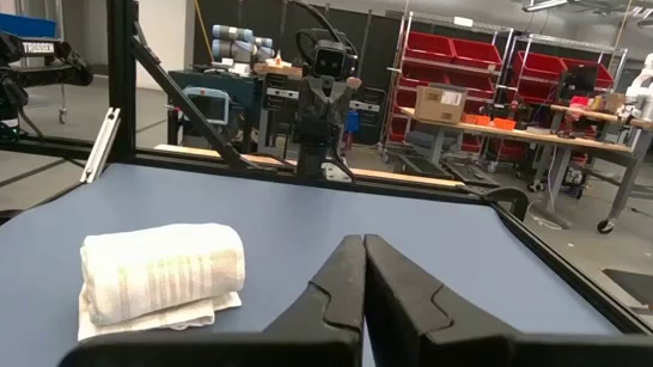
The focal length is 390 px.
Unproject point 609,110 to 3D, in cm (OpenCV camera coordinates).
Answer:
(249.9, -64.5, 341.9)

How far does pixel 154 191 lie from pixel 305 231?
256 mm

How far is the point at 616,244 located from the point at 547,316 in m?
3.286

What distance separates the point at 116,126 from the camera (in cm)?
70.4

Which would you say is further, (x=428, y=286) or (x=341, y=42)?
(x=341, y=42)

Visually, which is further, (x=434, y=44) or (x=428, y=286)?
(x=434, y=44)

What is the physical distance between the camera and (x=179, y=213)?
56.0cm

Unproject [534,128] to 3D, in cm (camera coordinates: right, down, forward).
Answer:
(179.6, -47.6, 336.5)

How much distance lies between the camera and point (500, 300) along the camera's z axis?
1.496 ft

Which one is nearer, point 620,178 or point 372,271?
point 372,271

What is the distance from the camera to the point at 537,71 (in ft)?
12.729

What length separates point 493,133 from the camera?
2986 mm

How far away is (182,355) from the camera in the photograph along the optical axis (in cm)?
3.5

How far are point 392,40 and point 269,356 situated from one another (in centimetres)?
512.3

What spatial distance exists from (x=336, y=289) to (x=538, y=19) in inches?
228.87

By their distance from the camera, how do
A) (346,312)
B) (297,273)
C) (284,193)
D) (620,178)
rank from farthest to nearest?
(620,178) > (284,193) > (297,273) > (346,312)

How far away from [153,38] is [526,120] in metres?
4.432

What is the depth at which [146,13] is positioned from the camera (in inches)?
191.16

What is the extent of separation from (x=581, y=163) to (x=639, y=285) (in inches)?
69.49

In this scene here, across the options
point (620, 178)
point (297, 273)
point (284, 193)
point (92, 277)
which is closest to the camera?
point (92, 277)

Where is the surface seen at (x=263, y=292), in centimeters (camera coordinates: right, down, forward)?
(-6.6, 11.4, 40.8)

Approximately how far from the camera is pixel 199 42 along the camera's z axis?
4.960 meters

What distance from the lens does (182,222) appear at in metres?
0.532
